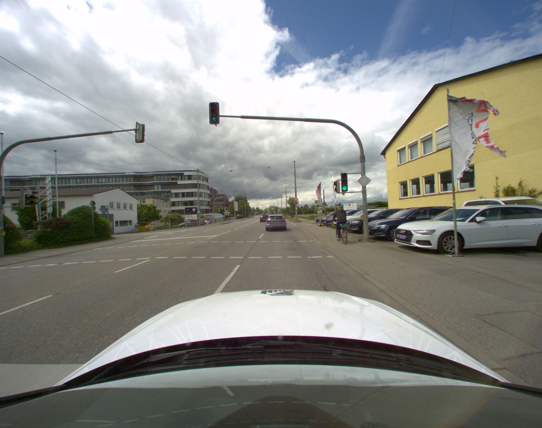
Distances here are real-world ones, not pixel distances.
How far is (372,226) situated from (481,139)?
16.6 ft

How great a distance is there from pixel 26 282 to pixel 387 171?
2638cm

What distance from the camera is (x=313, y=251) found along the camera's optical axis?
26.5 ft

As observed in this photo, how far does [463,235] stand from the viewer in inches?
241

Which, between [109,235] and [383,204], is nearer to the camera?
[109,235]

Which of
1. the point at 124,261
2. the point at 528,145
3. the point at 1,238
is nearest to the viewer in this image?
the point at 124,261

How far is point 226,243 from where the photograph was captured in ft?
35.9

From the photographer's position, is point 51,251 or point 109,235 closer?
point 51,251

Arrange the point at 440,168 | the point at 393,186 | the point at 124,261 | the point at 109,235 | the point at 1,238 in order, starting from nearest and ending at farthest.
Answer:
the point at 124,261, the point at 1,238, the point at 440,168, the point at 109,235, the point at 393,186

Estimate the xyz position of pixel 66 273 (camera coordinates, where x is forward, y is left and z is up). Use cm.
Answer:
(601, 617, -176)

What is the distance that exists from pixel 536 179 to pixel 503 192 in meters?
1.42

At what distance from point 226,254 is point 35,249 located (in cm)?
1185

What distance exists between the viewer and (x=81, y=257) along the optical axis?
8932 mm

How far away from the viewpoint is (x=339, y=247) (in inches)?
332

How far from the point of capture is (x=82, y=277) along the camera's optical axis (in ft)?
17.5

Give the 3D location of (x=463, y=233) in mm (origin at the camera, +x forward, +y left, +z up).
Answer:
(6131, -5689, -632)

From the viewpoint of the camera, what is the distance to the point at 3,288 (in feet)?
15.9

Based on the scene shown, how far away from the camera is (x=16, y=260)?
9.01 meters

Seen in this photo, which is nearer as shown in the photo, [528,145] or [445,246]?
[445,246]

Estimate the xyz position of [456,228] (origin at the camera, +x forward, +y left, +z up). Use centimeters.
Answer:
(611, -547, -48)

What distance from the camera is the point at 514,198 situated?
919cm

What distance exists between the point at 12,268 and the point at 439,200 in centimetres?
2449

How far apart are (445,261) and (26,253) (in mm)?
17998
